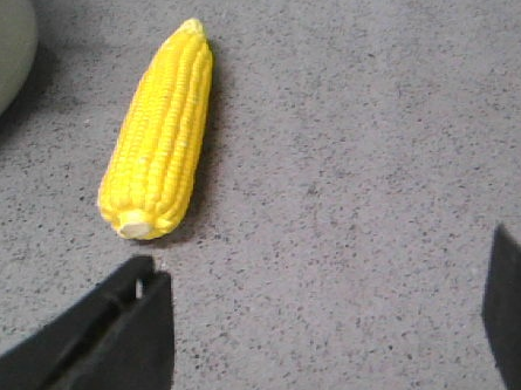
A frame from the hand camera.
(1) what's the side-to-side gap from the fingers to the corn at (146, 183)
Reply in plain English.
Solution: In the left-right direction, the corn is displaced from the claw by 9.5 centimetres to the left.
(2) Along the gripper's pointing direction, how far is the fingertip plane from the corn? Reply in plain English.
Solution: Counting only the direction the gripper points, the corn is ahead of the jaw tips by 18.5 centimetres.
